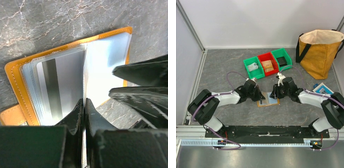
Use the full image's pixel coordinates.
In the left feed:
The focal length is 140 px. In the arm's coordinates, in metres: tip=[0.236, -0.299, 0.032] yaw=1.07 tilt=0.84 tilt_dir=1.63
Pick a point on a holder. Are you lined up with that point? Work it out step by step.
Holder: pixel (14, 75)
Spot straight below the gripper: (72, 95)
Error right in the image: about -0.056 m
Error up in the image: about 0.042 m
Image right, in the arm's axes = (cos(yaw), sin(yaw)) = (cos(1.07), sin(1.07)) = (0.480, 0.877)
Image up, in the arm's axes = (-sin(yaw), cos(yaw)) = (-0.877, 0.480)
Move = error right * image right + error up * image up = -0.056 * (0.480, 0.877) + 0.042 * (-0.877, 0.480) = (-0.064, -0.029) m
Goal = tip + move = (0.236, -0.299) + (-0.064, -0.029) = (0.172, -0.328) m
Distance to move = sqrt((-0.064)^2 + (-0.029)^2) = 0.070 m
Lined up (within 0.02 m)? 0.070 >= 0.02, so no
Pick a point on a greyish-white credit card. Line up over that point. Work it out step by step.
Greyish-white credit card: pixel (60, 88)
Spot straight below the gripper: (72, 95)
Error right in the image: about -0.015 m
Error up in the image: about 0.016 m
Image right, in the arm's axes = (cos(yaw), sin(yaw)) = (cos(1.07), sin(1.07)) = (0.480, 0.877)
Image up, in the arm's axes = (-sin(yaw), cos(yaw)) = (-0.877, 0.480)
Move = error right * image right + error up * image up = -0.015 * (0.480, 0.877) + 0.016 * (-0.877, 0.480) = (-0.021, -0.005) m
Goal = tip + move = (0.236, -0.299) + (-0.021, -0.005) = (0.215, -0.304) m
Distance to move = sqrt((-0.021)^2 + (-0.005)^2) = 0.022 m
Lined up before moving (within 0.02 m)? 0.022 >= 0.02, so no
